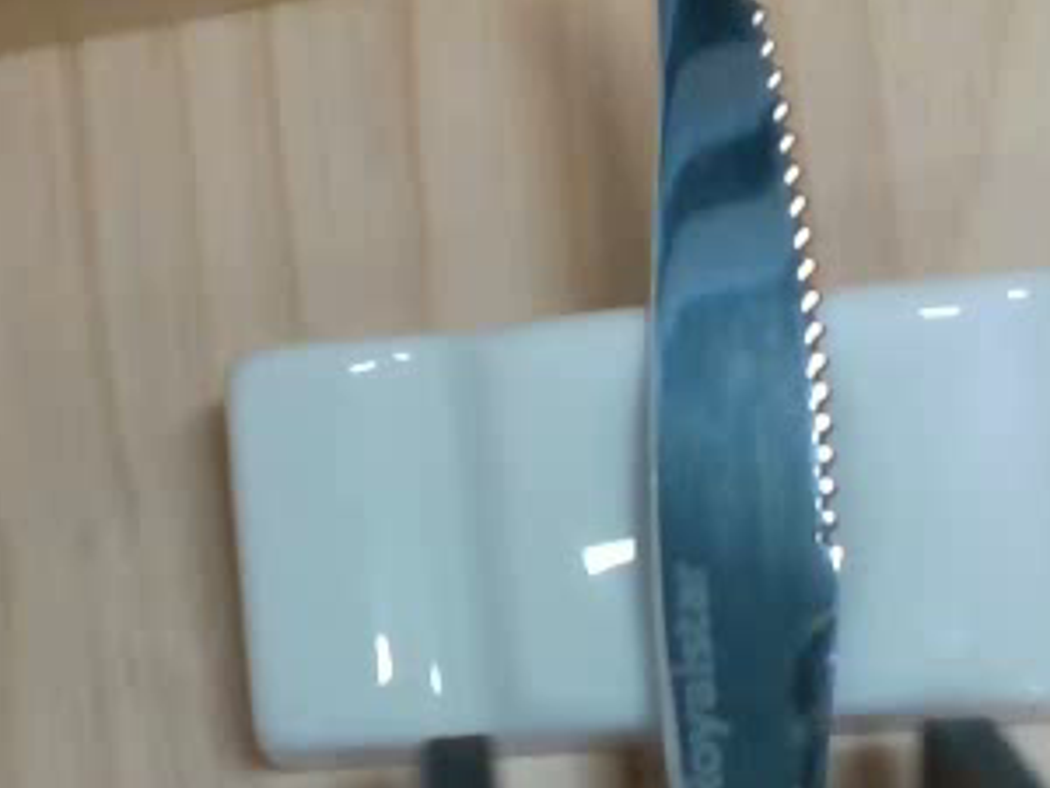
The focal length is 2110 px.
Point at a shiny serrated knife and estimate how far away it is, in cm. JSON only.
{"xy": [740, 394], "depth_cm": 20.2}
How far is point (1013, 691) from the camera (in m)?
0.201
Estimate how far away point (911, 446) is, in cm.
20.3
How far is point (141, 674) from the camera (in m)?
0.235
